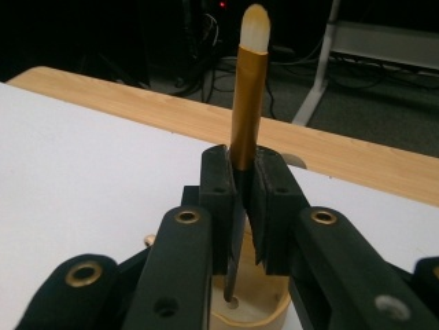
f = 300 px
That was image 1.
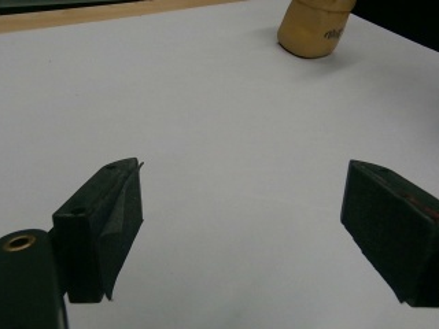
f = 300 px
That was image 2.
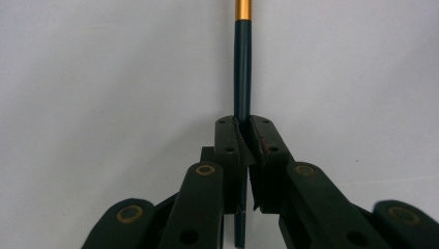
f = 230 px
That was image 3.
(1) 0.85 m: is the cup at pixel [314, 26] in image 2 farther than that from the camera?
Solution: no
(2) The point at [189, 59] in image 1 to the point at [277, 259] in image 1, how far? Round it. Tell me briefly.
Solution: I get 1.7 m.
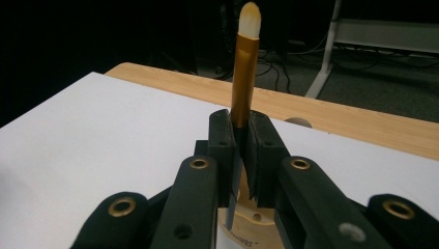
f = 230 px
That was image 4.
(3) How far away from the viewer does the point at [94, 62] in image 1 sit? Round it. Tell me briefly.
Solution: Approximately 1.5 m.
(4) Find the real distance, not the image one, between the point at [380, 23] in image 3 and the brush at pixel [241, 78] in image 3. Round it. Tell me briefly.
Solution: Roughly 0.1 m.
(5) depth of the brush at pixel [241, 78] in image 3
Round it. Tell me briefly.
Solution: 0.1 m.
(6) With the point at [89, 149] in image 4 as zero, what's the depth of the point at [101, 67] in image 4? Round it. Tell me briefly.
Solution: by 0.9 m
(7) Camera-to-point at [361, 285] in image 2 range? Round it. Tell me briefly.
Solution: Estimated at 0.2 m.
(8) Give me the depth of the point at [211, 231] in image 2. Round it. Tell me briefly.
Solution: It's roughly 0.2 m from the lens.
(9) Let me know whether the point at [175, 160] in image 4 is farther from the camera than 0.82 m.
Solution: no
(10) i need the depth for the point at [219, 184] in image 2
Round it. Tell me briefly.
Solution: I'd say 0.2 m.
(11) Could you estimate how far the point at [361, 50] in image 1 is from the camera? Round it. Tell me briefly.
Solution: Roughly 1.4 m from the viewpoint.
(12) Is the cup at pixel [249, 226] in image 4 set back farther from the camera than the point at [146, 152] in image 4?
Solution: no
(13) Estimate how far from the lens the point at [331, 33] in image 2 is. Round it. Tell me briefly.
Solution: That's 0.4 m.
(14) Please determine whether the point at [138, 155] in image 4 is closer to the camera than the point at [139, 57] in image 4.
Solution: yes
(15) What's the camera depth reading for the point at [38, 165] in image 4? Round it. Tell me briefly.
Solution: That's 0.4 m.
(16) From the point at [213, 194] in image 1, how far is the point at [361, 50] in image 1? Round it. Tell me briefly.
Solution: 1.6 m or so.
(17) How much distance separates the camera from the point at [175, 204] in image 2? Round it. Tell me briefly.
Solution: Depth: 0.2 m.
